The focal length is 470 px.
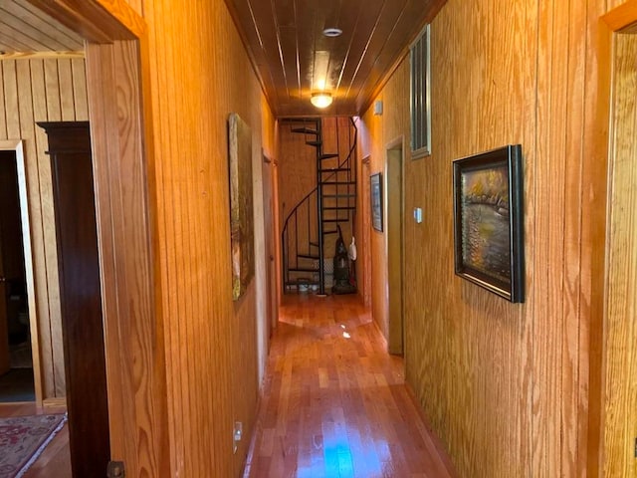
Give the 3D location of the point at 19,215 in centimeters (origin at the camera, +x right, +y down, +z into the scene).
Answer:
(-301, -24, 473)

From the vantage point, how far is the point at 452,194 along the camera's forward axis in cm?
245

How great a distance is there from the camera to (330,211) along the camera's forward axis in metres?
7.56

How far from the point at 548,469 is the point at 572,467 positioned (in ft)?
0.57

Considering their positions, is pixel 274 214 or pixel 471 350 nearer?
pixel 471 350

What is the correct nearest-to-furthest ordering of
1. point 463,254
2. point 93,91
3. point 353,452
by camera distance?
1. point 93,91
2. point 463,254
3. point 353,452

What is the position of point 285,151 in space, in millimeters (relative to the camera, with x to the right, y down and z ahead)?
(-529, -1383, 7473)

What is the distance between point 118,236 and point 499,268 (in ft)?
4.58

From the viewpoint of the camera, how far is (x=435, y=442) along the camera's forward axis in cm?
290

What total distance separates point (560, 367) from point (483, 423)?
31.7 inches

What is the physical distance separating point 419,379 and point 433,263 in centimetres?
99

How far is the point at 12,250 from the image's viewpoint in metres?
4.66

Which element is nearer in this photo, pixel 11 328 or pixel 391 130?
pixel 391 130

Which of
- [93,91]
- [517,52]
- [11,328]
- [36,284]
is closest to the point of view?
[93,91]

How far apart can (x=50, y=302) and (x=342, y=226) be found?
4.83 meters

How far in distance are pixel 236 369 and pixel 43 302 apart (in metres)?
1.84

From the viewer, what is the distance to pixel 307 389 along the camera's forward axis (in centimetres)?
377

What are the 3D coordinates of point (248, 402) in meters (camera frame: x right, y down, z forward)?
(-0.44, 1.03, 2.96)

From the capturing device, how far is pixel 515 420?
181 centimetres

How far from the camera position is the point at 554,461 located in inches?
59.9

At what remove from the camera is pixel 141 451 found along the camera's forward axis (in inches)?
46.6

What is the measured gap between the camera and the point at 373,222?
18.0 ft

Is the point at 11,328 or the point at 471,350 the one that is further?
the point at 11,328
